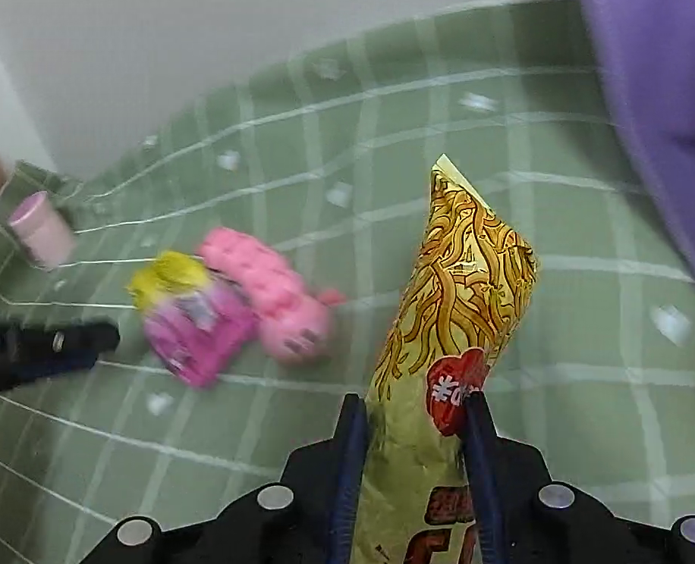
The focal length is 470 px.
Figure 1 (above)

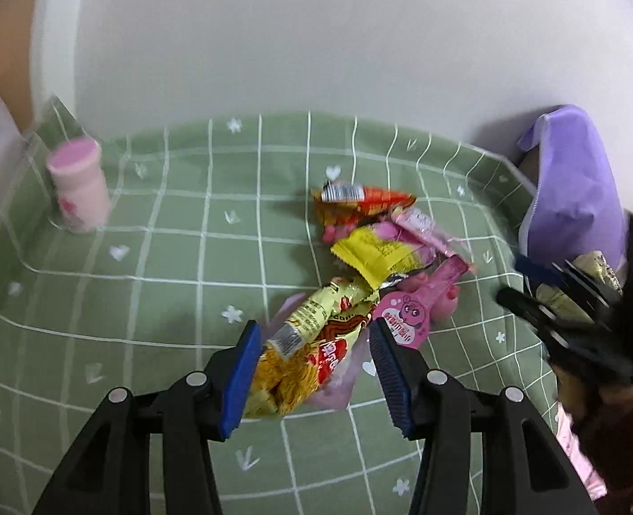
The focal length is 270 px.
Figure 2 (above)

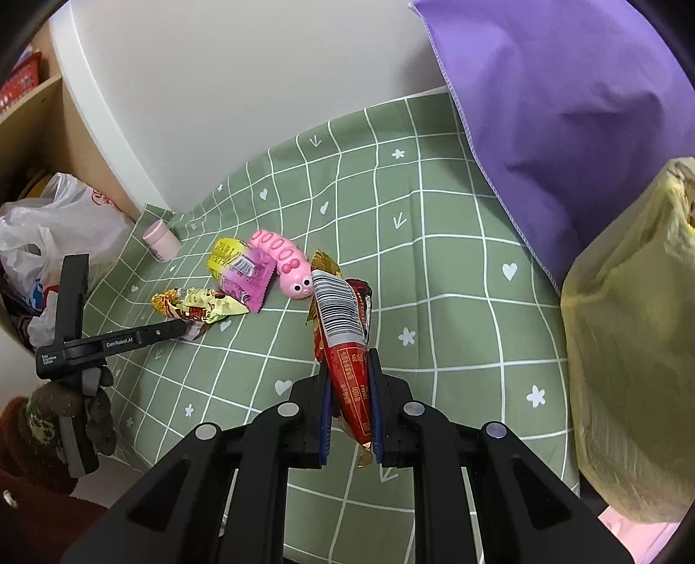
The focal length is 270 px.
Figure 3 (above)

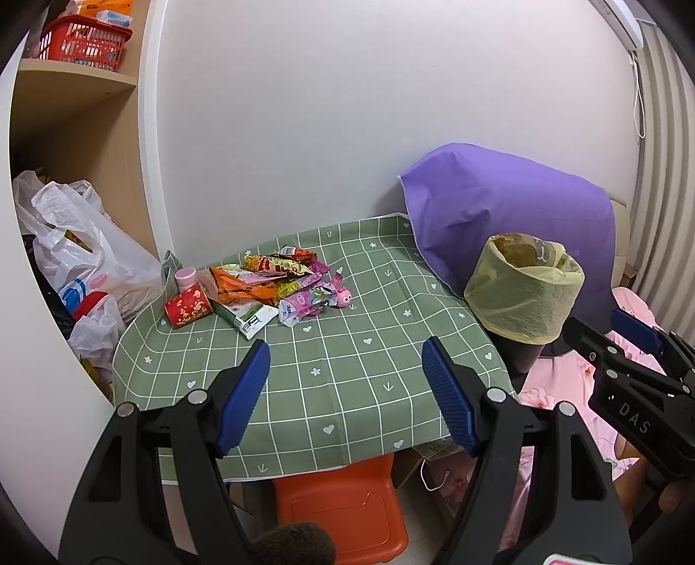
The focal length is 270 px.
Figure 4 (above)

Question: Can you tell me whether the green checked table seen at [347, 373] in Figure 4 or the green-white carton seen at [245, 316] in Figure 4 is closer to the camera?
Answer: green checked table

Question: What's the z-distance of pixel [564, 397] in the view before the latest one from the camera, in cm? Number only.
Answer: 13.0

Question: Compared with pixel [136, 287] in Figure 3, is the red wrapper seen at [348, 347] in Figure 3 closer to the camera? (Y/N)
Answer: Y.

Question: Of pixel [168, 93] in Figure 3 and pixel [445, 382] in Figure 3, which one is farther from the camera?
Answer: pixel [168, 93] in Figure 3

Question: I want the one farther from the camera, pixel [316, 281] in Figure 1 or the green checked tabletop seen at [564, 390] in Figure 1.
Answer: pixel [316, 281] in Figure 1

